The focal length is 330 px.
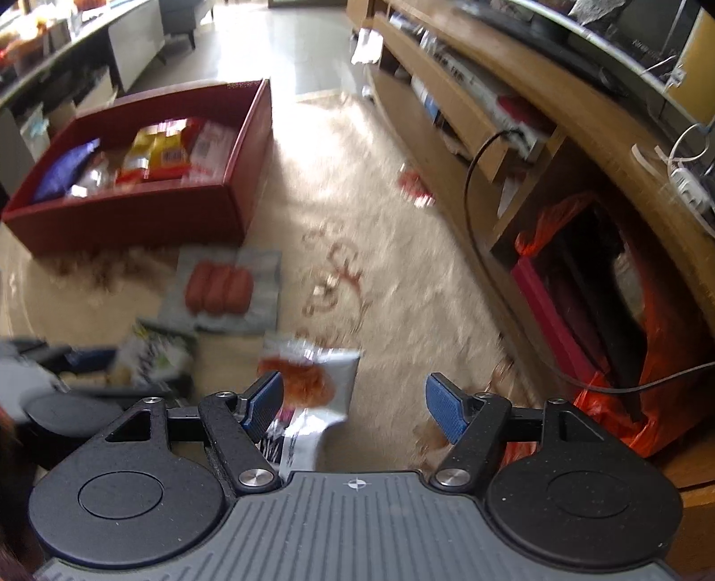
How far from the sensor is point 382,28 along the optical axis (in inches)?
23.10

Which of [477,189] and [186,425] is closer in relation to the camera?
[186,425]

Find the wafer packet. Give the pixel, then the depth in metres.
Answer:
(154,353), 0.189 metres

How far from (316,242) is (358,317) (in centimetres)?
7.1

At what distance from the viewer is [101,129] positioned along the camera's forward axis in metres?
0.278

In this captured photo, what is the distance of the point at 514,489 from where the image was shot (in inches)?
1.96

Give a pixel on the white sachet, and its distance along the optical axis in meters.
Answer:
[313,380], 0.193 meters

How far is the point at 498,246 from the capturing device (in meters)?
0.447

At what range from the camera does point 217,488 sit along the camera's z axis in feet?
0.166

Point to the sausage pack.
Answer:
[221, 291]

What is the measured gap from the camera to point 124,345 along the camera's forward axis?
0.187m

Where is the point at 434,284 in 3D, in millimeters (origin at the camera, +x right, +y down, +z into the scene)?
(59, -14, 251)

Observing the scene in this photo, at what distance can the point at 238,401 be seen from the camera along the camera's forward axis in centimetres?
9.4

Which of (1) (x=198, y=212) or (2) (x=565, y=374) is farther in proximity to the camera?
(2) (x=565, y=374)

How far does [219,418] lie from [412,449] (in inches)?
5.93

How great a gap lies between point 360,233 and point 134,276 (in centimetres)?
19.4

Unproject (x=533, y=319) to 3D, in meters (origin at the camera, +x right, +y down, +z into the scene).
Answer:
(0.238, 0.022, 0.409)

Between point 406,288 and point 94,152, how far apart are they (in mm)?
348

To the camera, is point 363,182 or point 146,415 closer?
point 146,415

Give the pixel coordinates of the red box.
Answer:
(134, 219)

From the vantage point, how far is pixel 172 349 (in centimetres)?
19.5
